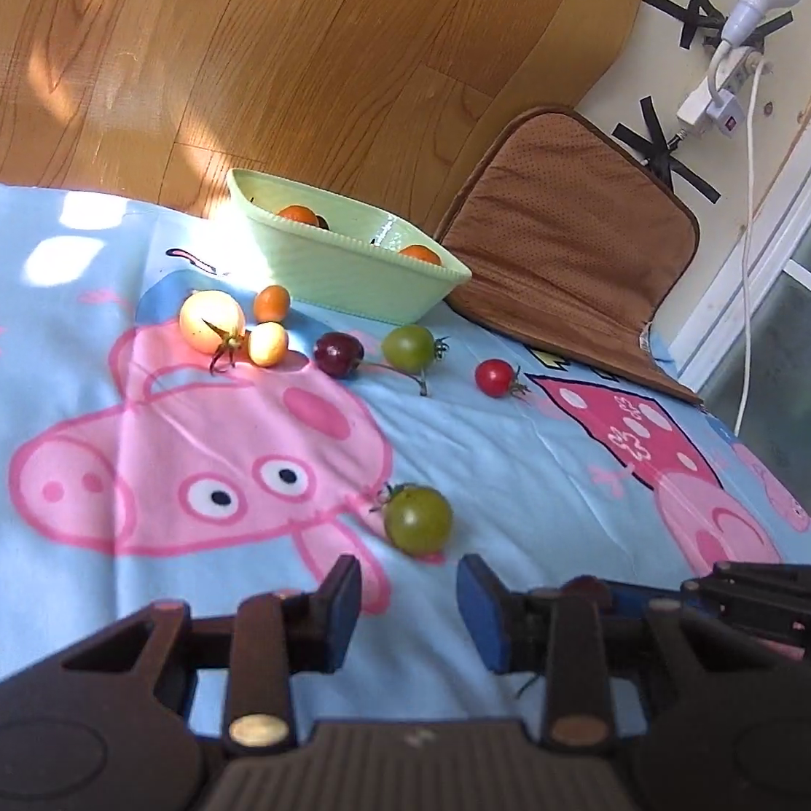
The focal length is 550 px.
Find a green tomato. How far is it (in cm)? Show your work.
Position in the image: (420, 519)
Edge pixels: (413, 485), (424, 555)
Apparent size = sqrt((424 - 413)**2 + (555 - 485)**2) = 71 px
Real size ~ 2.7 cm
Distance = focal length * real size / apparent size = 550 * 2.7 / 71 = 20.9 cm
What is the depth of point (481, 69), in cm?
42.2
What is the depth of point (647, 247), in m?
0.639
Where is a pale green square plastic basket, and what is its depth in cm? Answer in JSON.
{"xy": [334, 269], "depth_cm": 32.9}
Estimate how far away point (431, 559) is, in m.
0.207
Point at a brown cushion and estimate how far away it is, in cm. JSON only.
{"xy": [573, 245], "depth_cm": 59.9}
